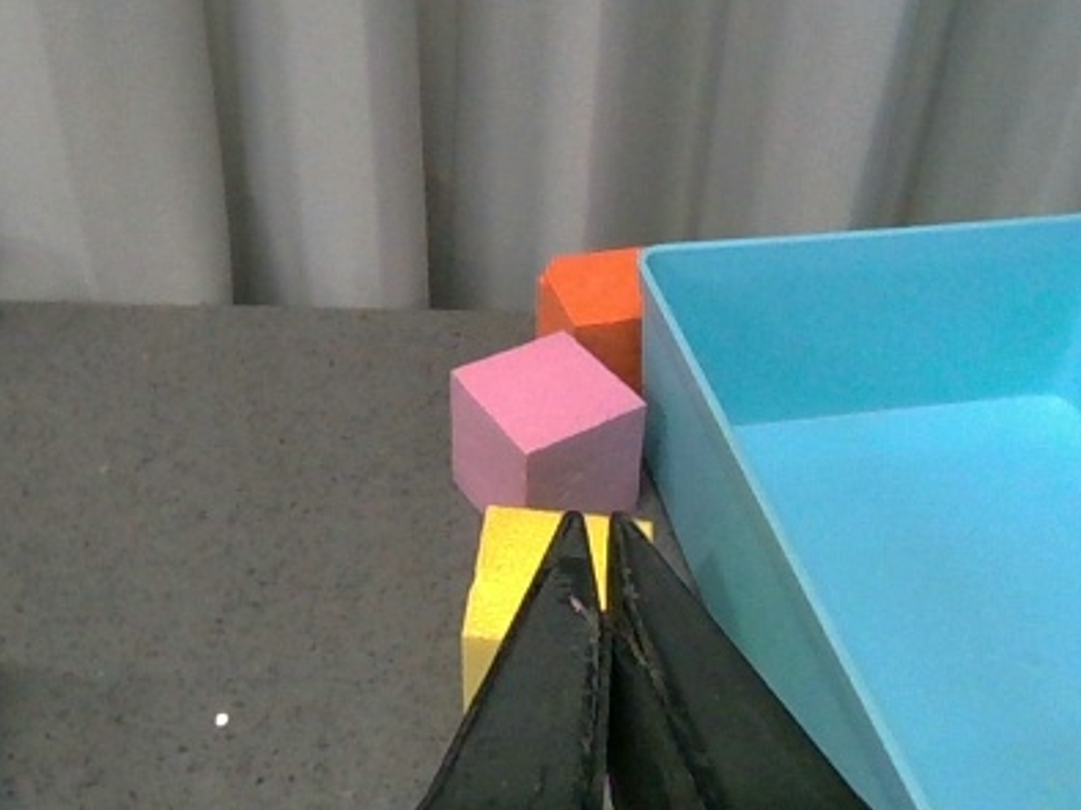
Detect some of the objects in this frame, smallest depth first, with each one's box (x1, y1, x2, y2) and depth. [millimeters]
1. yellow cube: [461, 505, 612, 708]; 372 mm
2. pink cube: [450, 332, 645, 513]; 432 mm
3. orange cube: [538, 247, 642, 393]; 513 mm

